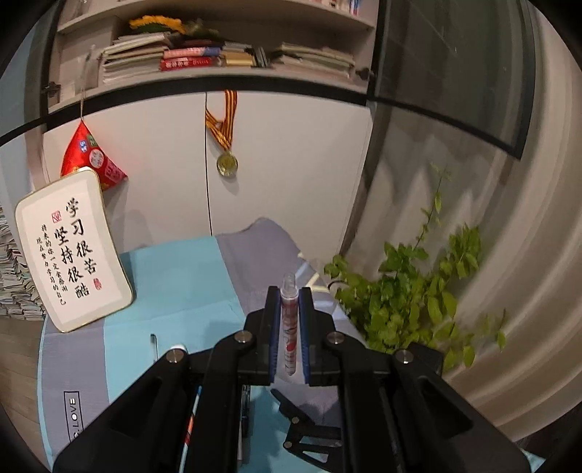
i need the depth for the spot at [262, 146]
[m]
Approximately 0.581 meters
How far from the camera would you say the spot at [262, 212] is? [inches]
Approximately 28.0 inches
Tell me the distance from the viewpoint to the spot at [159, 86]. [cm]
Approximately 38.8 centimeters
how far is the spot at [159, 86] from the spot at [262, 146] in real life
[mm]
Approximately 340 millimeters
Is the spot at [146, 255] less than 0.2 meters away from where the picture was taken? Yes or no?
No
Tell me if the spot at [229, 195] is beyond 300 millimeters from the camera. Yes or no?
Yes
